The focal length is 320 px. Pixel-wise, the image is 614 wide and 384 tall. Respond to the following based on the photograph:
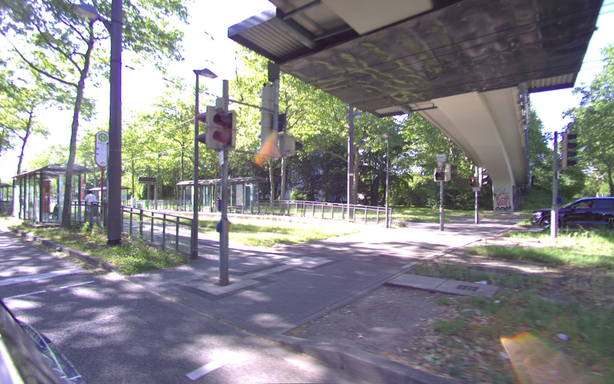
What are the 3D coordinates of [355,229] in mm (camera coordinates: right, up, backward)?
(2301, -1636, -13770)

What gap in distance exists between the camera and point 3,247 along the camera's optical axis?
32.7ft

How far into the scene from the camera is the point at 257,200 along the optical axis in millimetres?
23491

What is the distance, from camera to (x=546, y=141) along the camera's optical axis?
62138 mm

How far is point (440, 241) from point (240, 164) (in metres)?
41.8

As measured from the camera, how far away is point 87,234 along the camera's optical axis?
10.9 meters

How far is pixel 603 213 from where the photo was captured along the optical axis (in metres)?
14.0

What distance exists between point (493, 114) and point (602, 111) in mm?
26148

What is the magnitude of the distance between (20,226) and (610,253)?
2243 cm

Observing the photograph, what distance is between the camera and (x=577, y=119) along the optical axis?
122 feet

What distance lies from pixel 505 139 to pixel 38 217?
2617cm

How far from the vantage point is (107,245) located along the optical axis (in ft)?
27.8

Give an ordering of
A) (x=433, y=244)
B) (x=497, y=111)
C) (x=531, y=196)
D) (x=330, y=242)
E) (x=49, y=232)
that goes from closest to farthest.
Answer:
(x=433, y=244), (x=330, y=242), (x=49, y=232), (x=497, y=111), (x=531, y=196)

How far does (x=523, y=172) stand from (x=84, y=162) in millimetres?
56448

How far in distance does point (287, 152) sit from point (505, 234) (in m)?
11.5

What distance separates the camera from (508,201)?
31.5 meters

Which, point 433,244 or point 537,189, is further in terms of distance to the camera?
point 537,189

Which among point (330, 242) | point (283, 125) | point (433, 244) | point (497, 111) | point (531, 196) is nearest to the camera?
point (283, 125)

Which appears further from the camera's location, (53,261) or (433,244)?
(433,244)

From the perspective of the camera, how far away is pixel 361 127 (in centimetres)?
2492

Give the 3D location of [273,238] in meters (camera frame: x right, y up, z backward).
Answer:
(-0.97, -1.55, -10.77)

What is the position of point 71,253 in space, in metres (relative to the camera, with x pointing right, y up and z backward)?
(-5.77, -1.53, -7.99)

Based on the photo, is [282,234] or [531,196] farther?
[531,196]
